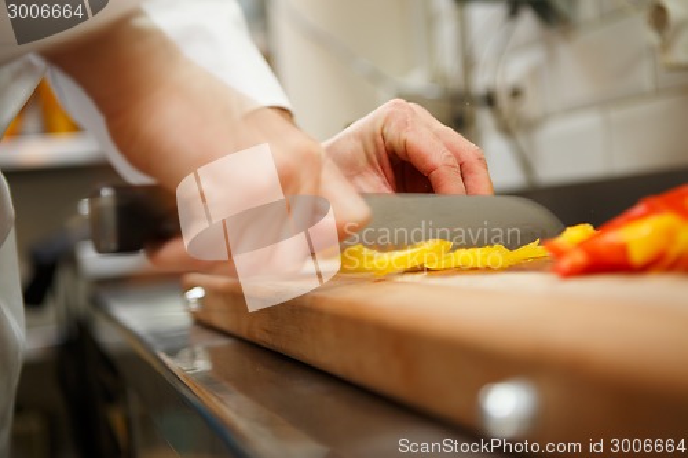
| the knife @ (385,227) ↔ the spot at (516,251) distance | 3.6 inches. |
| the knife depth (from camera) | 29.1 inches. |
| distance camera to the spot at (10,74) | 35.7 inches. |
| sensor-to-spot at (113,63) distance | 34.7 inches. |
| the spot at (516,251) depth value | 28.8 inches. |
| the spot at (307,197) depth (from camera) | 29.5 inches. |
